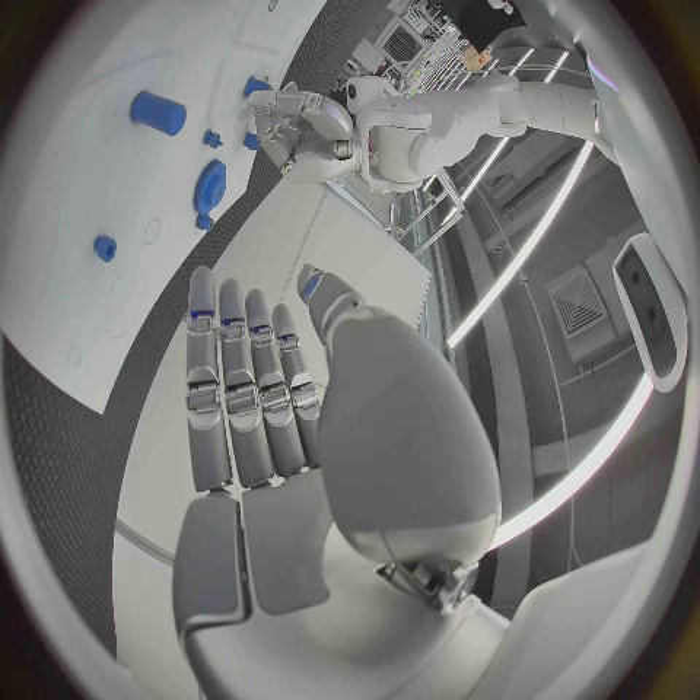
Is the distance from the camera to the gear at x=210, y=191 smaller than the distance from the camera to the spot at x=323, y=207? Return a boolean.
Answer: true
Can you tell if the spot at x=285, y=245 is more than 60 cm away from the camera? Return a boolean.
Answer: true
